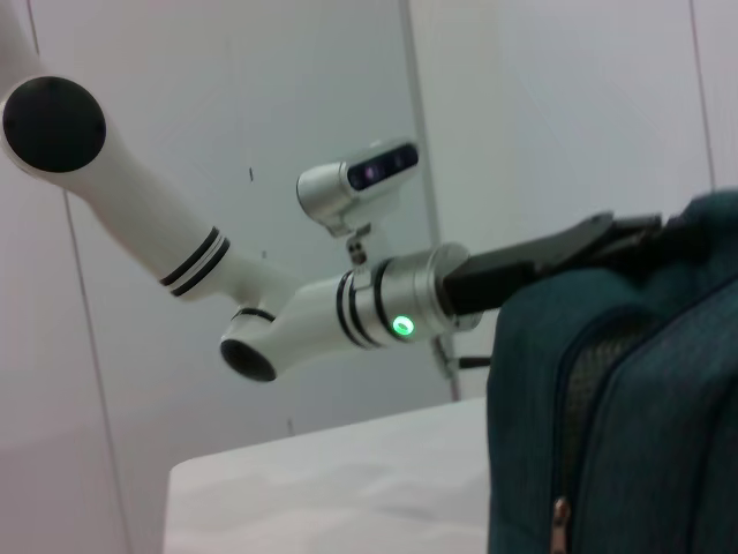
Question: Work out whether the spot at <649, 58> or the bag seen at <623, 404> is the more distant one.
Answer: the spot at <649, 58>

